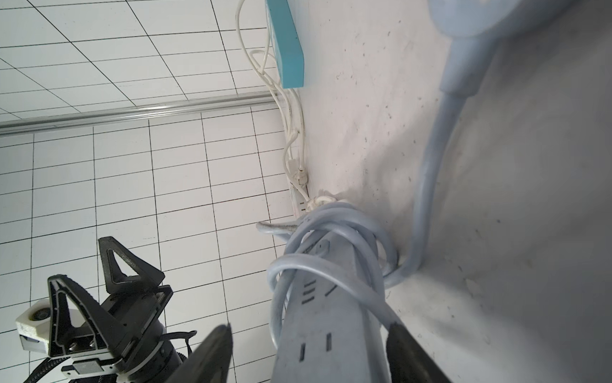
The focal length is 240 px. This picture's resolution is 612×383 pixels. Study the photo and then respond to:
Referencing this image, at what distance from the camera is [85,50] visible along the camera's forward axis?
1.866ft

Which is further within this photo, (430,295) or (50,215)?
(50,215)

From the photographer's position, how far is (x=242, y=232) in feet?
2.459

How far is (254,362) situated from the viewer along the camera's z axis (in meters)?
0.675

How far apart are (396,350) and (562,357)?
45 mm

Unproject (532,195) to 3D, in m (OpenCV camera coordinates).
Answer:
(0.062, 0.001, 0.065)

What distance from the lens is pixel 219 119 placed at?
0.819 metres

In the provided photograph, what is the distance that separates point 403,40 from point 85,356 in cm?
36.5

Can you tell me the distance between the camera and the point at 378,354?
80 millimetres

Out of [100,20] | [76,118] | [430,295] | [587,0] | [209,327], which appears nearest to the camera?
[587,0]

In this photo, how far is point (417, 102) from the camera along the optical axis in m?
0.106

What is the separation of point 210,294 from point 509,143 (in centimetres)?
77.8

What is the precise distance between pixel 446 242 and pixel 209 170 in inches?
30.56

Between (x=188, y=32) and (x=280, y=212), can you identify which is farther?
(x=280, y=212)

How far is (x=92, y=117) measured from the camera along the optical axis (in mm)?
757

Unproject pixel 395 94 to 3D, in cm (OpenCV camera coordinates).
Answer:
(4.6, -4.6, 12.3)

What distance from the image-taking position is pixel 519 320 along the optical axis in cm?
7.6

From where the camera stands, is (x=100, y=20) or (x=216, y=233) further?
(x=216, y=233)

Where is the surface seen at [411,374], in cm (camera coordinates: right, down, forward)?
(2.9, 4.7, 6.3)

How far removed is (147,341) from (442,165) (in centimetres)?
34.1

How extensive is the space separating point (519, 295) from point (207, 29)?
0.696 meters

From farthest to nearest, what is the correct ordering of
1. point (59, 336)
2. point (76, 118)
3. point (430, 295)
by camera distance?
1. point (76, 118)
2. point (59, 336)
3. point (430, 295)

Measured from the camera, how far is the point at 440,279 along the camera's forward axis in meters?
0.113
